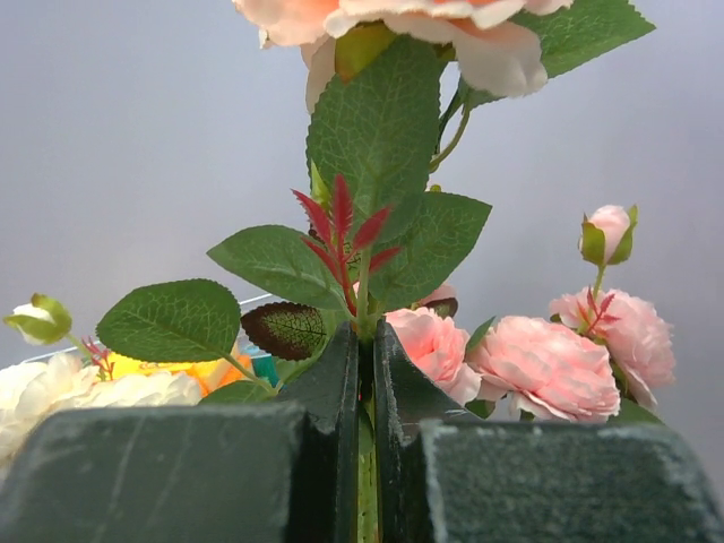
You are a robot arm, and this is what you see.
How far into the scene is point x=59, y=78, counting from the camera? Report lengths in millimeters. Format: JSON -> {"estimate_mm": 402}
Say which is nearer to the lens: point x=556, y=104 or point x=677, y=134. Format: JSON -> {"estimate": "point x=677, y=134"}
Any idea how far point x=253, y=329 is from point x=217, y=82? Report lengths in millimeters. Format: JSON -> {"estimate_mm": 422}
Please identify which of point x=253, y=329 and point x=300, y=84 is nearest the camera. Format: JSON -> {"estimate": "point x=253, y=329"}
